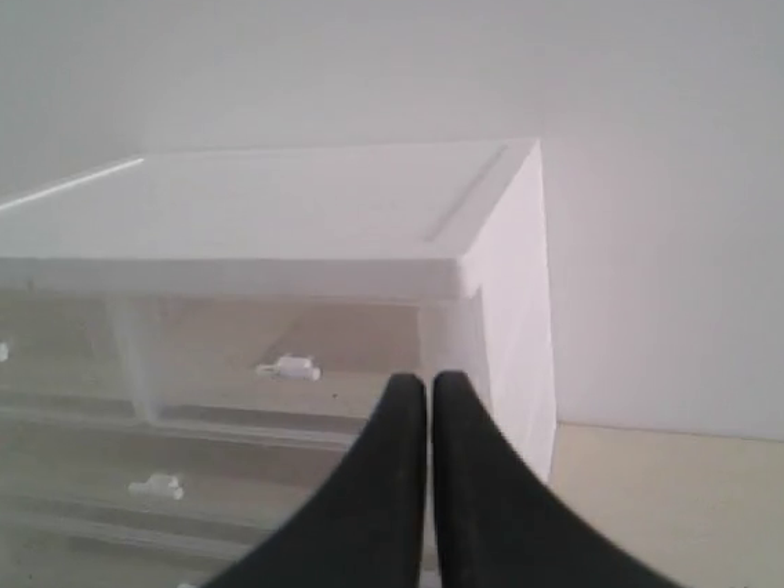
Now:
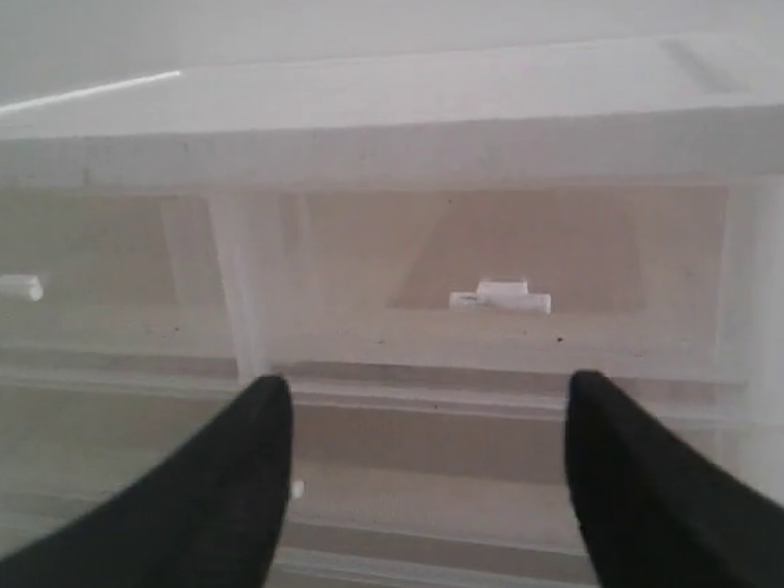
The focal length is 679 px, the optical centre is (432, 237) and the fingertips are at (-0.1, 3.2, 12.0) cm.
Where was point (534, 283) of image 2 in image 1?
[317, 357]
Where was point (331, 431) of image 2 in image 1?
[201, 454]
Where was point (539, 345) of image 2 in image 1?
[321, 399]
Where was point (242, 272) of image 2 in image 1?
[133, 346]
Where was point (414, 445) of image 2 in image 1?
[254, 464]
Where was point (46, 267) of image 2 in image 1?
[11, 333]
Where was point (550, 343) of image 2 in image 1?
[328, 397]
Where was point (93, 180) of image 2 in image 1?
[34, 286]
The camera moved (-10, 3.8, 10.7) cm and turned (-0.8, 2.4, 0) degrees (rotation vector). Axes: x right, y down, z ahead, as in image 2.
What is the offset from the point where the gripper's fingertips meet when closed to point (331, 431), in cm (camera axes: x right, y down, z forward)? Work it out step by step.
Same point in image 1: (201, 454)
Lens distortion: small
Corrected for the turn = (201, 454) rotated by (0.8, -2.4, 0) degrees = (170, 447)
Shift in x = 170 - 331 = -161 px
Pixels from centre = 170 - 432 = -262 px
Depth = (focal length · move right - pixels from centre · move ahead) / shift = (679 · (-10) - (-262) · 10.7) / (-161) = (-6790 - (-2803.4)) / (-161) = -3986.6 / (-161) = 24.8 cm
Right of the camera = (x - centre x) · depth / focal length = (331 - 432) · 24.8 / 679 = -3.7 cm
Down from the camera = (y - centre y) · depth / focal length = (431 - 237) · 24.8 / 679 = 7.1 cm
Offset = (right, down, depth) - fingertips = (-3.7, 7.1, 24.8) - (-0.1, 3.2, 12.0) = (-3.6, 3.9, 12.8) cm
Between the fingers? no
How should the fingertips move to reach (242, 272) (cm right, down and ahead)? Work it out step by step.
Same point in image 1: (133, 346)
Lens distortion: small
Corrected for the turn = (133, 346) rotated by (0.8, -2.4, 0) degrees = (99, 338)
Shift in x = 99 - 242 = -143 px
Pixels from centre = 99 - 432 = -333 px
Depth = (focal length · move right - pixels from centre · move ahead) / shift = (679 · (-10) - (-333) · 10.7) / (-143) = (-6790 - (-3563.1)) / (-143) = -3226.9 / (-143) = 22.6 cm
Right of the camera = (x - centre x) · depth / focal length = (242 - 432) · 22.6 / 679 = -6.3 cm
Down from the camera = (y - centre y) · depth / focal length = (272 - 237) · 22.6 / 679 = 1.2 cm
Offset = (right, down, depth) - fingertips = (-6.3, 1.2, 22.6) - (-0.1, 3.2, 12.0) = (-6.2, -2.0, 10.6) cm
Between the fingers? no
